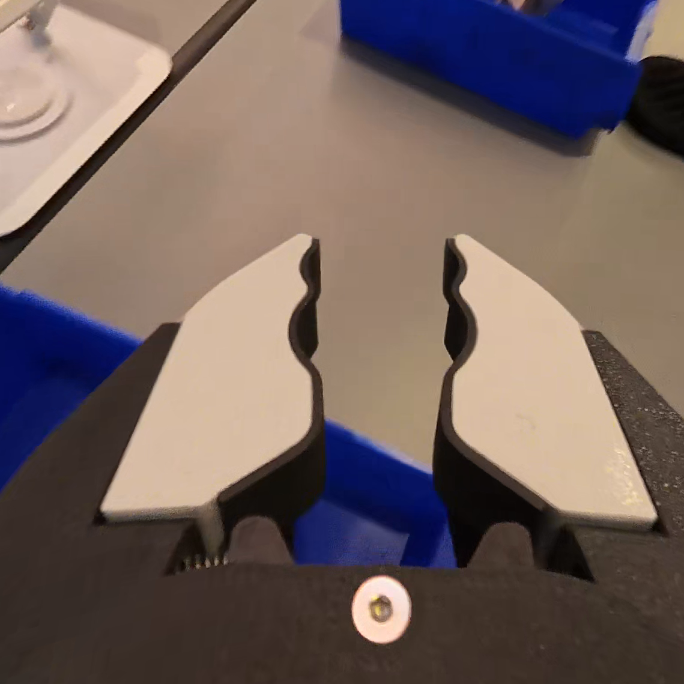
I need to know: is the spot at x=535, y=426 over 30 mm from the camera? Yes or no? Yes
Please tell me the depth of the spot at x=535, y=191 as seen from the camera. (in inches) 16.1 in
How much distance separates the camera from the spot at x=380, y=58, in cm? 44.7 cm
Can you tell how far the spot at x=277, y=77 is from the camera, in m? 0.432 m
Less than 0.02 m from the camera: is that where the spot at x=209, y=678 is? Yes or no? No
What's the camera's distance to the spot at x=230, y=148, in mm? 405 mm
